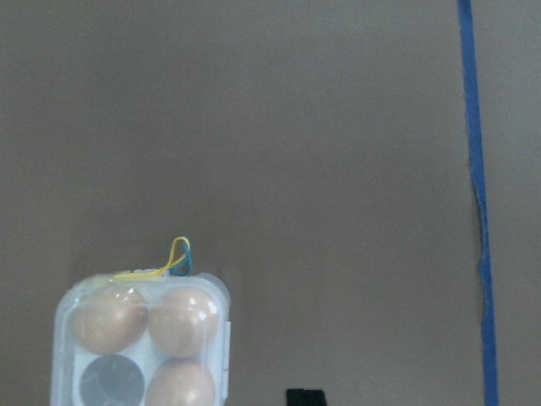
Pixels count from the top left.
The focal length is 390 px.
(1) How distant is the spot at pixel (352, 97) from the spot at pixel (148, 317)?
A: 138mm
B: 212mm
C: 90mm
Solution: B: 212mm
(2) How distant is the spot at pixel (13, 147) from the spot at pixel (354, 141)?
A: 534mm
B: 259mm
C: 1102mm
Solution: B: 259mm
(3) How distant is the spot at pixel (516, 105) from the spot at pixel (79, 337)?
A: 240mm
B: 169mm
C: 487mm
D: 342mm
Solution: D: 342mm
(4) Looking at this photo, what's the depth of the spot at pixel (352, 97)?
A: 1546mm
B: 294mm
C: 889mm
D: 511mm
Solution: B: 294mm
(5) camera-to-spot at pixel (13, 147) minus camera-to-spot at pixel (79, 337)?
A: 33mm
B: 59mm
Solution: B: 59mm
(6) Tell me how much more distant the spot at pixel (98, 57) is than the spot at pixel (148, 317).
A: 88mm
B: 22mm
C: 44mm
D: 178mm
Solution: C: 44mm
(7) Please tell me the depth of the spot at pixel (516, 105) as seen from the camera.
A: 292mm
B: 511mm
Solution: A: 292mm
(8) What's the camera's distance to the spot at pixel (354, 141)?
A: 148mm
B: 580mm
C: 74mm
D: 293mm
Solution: D: 293mm
